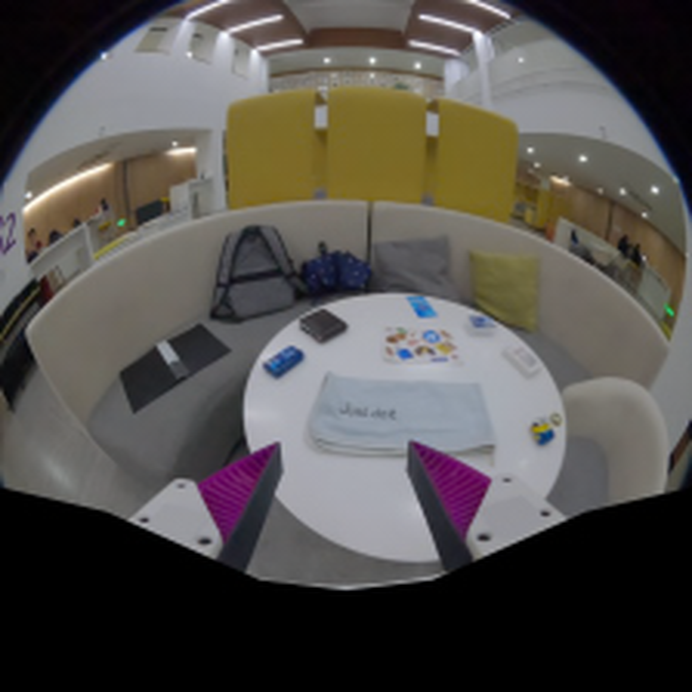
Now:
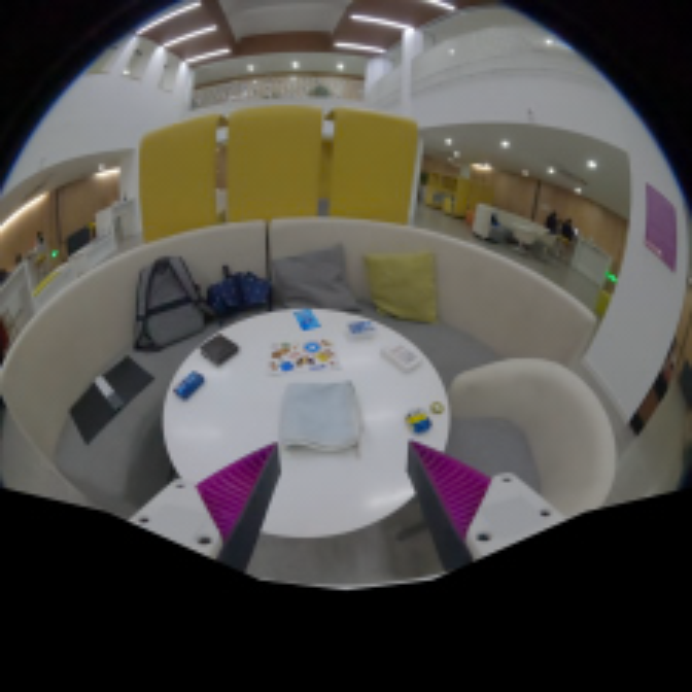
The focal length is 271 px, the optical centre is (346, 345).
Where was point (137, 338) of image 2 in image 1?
[215, 306]
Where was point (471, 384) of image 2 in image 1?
[576, 399]
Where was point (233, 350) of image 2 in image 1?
[340, 328]
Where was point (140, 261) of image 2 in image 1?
[226, 226]
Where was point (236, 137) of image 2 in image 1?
[335, 115]
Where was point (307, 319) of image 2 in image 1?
[422, 306]
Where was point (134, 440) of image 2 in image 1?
[196, 415]
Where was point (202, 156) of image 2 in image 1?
[299, 127]
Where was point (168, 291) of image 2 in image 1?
[257, 261]
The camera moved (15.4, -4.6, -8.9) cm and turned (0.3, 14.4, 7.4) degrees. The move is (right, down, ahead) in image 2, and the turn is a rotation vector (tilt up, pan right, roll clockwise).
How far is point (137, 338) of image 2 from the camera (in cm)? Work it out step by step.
Same point in image 1: (215, 306)
Lens distortion: too large to triangulate
Depth ≈ 109.0 cm
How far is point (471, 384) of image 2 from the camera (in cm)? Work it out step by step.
Same point in image 1: (576, 399)
Lens distortion: too large to triangulate
Depth ≈ 88.9 cm
